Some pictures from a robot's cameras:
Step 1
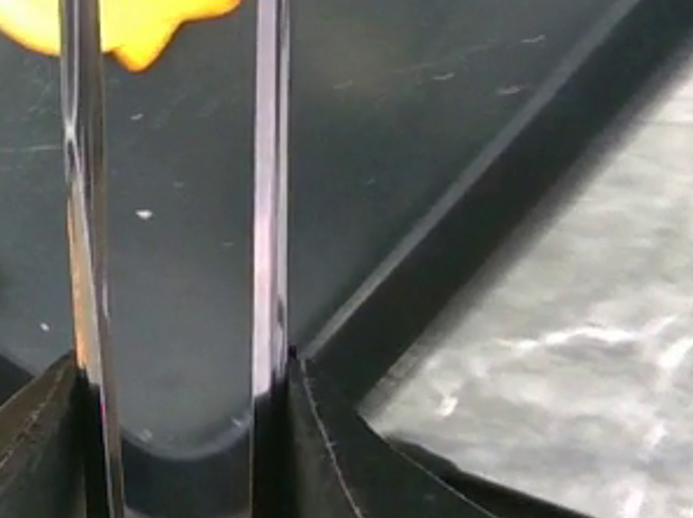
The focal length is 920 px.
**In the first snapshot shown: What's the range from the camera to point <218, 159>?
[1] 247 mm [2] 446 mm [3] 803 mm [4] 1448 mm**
[1] 247 mm

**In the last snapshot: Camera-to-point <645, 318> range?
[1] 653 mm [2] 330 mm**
[2] 330 mm

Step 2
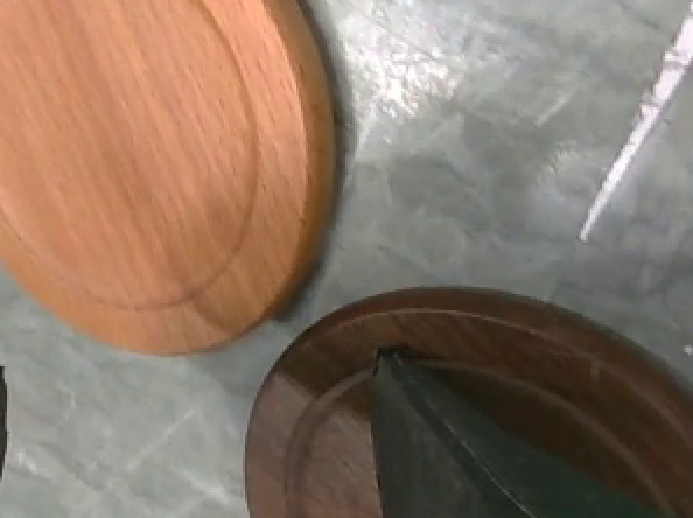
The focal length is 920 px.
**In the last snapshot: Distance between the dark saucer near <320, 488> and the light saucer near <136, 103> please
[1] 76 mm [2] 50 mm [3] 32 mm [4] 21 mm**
[1] 76 mm

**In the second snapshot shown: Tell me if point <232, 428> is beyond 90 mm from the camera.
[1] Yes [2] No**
[1] Yes

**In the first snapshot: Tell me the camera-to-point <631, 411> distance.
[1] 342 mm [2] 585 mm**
[1] 342 mm

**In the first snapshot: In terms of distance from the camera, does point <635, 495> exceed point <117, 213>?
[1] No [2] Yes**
[2] Yes

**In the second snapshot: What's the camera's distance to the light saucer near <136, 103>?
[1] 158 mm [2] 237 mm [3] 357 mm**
[1] 158 mm

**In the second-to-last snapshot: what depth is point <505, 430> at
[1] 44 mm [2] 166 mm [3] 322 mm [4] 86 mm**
[3] 322 mm

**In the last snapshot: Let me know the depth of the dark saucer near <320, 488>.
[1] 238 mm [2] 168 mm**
[2] 168 mm

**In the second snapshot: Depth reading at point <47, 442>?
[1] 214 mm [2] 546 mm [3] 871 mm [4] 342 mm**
[1] 214 mm

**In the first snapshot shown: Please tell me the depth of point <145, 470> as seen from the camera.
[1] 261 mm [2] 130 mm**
[1] 261 mm

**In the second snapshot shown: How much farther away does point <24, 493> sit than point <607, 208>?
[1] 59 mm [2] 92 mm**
[2] 92 mm

